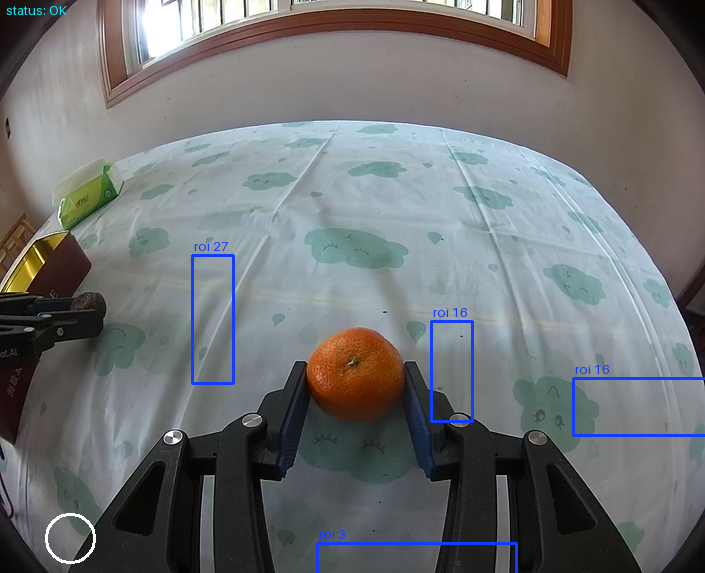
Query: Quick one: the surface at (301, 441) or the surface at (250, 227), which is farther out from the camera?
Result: the surface at (250, 227)
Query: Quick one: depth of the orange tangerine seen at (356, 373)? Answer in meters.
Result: about 0.097 metres
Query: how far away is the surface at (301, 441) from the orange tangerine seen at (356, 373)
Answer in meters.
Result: about 0.045 metres
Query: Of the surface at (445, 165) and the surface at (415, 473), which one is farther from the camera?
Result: the surface at (445, 165)
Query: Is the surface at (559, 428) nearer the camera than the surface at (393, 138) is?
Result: yes
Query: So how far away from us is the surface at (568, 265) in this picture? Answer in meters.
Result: about 0.183 metres
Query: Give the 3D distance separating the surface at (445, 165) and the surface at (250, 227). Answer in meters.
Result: about 0.244 metres
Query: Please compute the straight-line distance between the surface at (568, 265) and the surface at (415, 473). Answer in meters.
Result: about 0.211 metres
